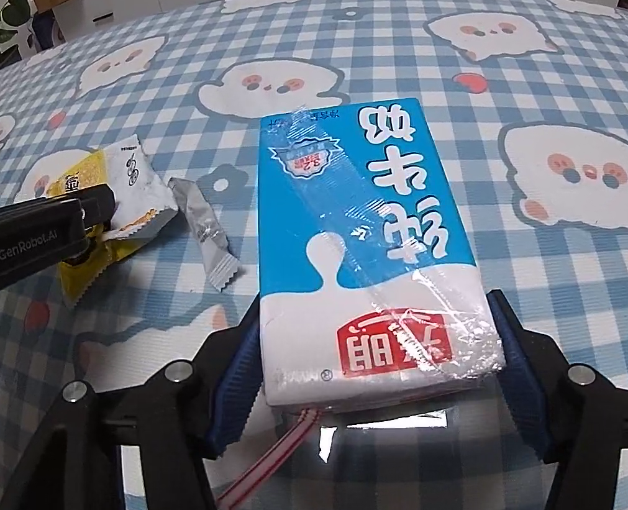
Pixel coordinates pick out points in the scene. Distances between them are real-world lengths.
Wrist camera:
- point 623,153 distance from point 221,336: 9 in
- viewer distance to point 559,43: 9 in
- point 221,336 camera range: 4 in
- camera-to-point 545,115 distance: 7 in
